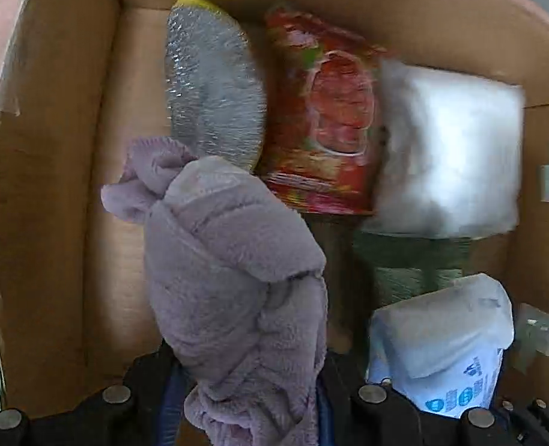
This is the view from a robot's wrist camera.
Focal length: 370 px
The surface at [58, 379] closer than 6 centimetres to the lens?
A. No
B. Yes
A. No
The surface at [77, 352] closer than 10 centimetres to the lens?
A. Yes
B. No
B. No
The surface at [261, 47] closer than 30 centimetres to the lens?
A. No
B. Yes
B. Yes
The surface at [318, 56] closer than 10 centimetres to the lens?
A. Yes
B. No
B. No
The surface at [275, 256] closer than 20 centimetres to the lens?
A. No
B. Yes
B. Yes
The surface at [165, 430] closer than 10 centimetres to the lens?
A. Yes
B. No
A. Yes
